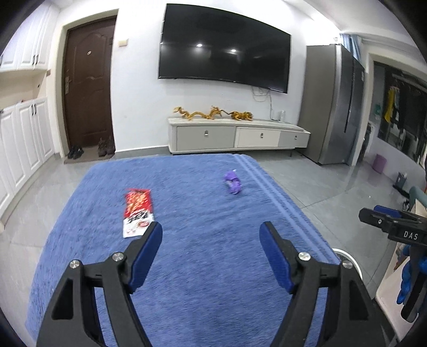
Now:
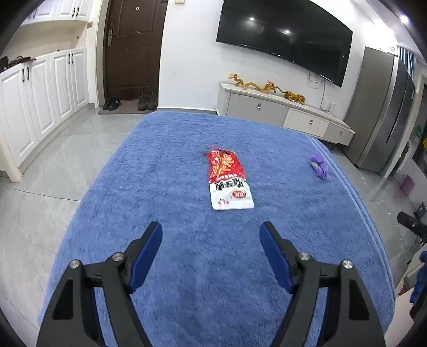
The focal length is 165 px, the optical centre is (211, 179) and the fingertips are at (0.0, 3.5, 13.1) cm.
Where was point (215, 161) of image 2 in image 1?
[130, 201]
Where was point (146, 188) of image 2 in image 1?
[83, 227]
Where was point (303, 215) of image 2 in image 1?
[202, 232]
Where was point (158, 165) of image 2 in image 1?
[93, 210]
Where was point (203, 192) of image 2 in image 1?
[119, 226]
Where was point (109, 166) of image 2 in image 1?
[62, 215]
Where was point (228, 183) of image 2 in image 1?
[136, 216]
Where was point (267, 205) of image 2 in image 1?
[167, 229]
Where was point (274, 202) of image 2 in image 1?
[175, 226]
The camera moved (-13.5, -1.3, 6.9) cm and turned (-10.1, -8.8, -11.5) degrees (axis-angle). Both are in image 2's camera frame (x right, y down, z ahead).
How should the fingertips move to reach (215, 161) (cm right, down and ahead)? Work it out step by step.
Match in image 1: (130, 201)
Lens distortion: too large to triangulate
Depth by eye ≈ 29.2 cm
Right of the camera = (x − centre x) × depth / focal length = (215 − 211) × 29.2 / 165 = 0.7 cm
Down from the camera = (y − centre y) × depth / focal length = (161 − 179) × 29.2 / 165 = -3.2 cm
Offset = (right, down, depth) − fingertips = (0.7, -3.2, 29.2) − (0.0, 3.5, 13.1) = (0.7, -6.7, 16.1) cm
Between the fingers? no
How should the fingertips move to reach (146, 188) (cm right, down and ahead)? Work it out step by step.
Match in image 1: (83, 227)
Lens distortion: too large to triangulate
Depth by eye ≈ 23.4 cm
Right of the camera ≈ -9.8 cm
Down from the camera ≈ 1.3 cm
Offset = (right, down, depth) − fingertips = (-9.8, 1.3, 23.4) − (0.0, 3.5, 13.1) = (-9.8, -2.2, 10.3) cm
Between the fingers? no
